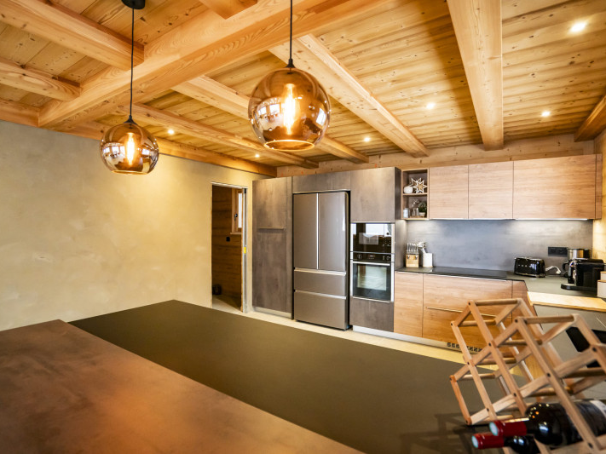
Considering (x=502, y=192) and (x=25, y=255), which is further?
(x=502, y=192)

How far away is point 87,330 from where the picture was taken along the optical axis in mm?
1542

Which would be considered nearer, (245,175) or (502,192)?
(502,192)

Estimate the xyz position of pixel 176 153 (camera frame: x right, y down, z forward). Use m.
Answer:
(-1.67, -0.97, 4.21)

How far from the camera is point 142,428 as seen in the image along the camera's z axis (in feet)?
2.60

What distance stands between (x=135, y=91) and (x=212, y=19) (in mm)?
892

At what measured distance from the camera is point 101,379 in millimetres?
1033

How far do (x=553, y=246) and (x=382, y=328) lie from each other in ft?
7.26

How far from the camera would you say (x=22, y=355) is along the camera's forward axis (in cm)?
122

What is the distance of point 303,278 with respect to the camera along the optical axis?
4676mm

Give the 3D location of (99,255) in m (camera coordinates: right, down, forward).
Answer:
(-2.21, 0.31, 3.45)

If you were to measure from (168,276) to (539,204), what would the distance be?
4.48 m

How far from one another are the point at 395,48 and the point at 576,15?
2.89 feet

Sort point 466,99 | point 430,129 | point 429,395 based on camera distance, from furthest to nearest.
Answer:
point 430,129 > point 466,99 > point 429,395

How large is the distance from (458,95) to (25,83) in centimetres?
328

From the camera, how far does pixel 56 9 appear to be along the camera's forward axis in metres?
1.55

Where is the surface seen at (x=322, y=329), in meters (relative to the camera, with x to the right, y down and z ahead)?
(0.27, 1.43, 4.45)

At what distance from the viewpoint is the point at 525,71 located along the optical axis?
2.21 m

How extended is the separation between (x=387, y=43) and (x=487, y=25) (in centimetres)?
55

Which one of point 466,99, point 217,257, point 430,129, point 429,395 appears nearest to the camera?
point 429,395

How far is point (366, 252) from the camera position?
420 cm

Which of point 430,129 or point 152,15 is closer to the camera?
point 152,15

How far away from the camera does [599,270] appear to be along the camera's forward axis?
271 centimetres
